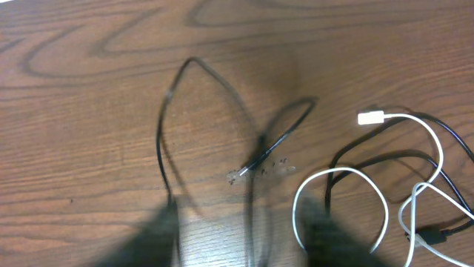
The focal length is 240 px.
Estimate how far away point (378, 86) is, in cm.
29.0
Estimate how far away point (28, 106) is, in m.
0.33
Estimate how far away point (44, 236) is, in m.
0.30
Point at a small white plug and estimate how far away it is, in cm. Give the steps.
Location: (367, 118)
Edge pixels: (357, 118), (383, 116)
Size in the image = sqrt((383 - 357)^2 + (118 - 116)^2) = 26 px
Physical size: about 3.0 cm
Distance from the camera = focal length * physical size / size in the image = 240 * 3.0 / 26 = 27.7 cm
